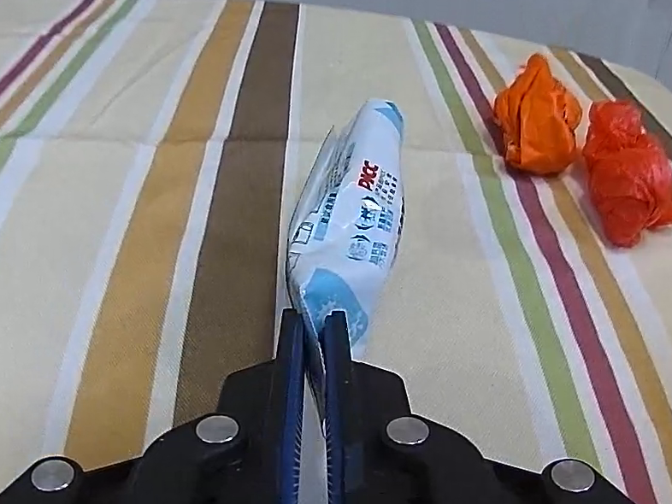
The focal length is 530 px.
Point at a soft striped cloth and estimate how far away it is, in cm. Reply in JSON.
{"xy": [2, 242], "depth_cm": 19.0}
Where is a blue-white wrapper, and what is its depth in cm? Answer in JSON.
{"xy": [349, 211], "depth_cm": 15.0}
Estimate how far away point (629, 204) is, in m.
0.212
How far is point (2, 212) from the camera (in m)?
0.203
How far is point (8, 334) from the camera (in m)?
0.158
